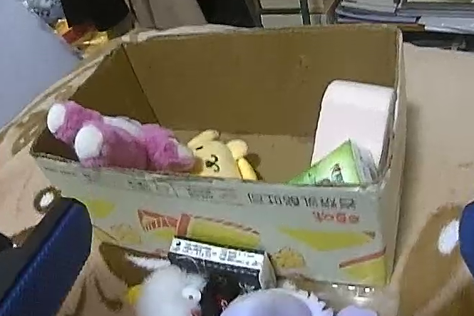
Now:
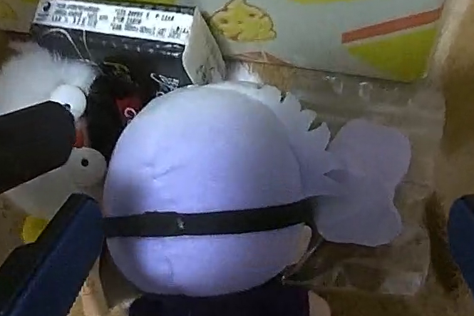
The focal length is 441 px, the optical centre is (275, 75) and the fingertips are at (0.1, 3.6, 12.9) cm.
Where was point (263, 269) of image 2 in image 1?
out of view
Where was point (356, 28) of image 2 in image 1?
[345, 261]
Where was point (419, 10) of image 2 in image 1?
[372, 252]
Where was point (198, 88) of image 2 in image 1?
[265, 291]
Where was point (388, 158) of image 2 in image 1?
out of view
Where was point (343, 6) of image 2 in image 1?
[338, 251]
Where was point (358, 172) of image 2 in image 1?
out of view
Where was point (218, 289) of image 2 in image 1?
out of view
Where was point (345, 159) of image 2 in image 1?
out of view
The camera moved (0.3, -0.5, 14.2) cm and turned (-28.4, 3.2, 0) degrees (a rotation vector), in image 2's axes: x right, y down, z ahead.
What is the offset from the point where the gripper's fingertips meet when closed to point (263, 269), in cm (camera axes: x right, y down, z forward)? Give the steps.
Match in image 1: out of view, so can't triangulate
Depth by eye ≈ 11.4 cm
Right of the camera ≈ -0.3 cm
Down from the camera ≈ 5.4 cm
Offset = (right, down, depth) - fingertips = (-0.3, 5.4, 11.4) - (0.1, 3.6, 12.9) = (-0.4, 1.8, -1.5) cm
Between the fingers? maybe
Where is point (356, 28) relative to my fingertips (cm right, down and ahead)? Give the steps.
Match in image 1: (345, 261)
Lens distortion: too large to triangulate
Depth by eye ≈ 13.0 cm
Right of the camera = (x - centre x) × depth / focal length = (356 - 275) × 13.0 / 441 = 2.4 cm
Down from the camera = (y - centre y) × depth / focal length = (28 - 75) × 13.0 / 441 = -1.4 cm
Offset = (right, down, depth) - fingertips = (2.4, -1.4, 13.0) - (0.1, 3.6, 12.9) = (2.3, -5.0, 0.1) cm
Between the fingers? no
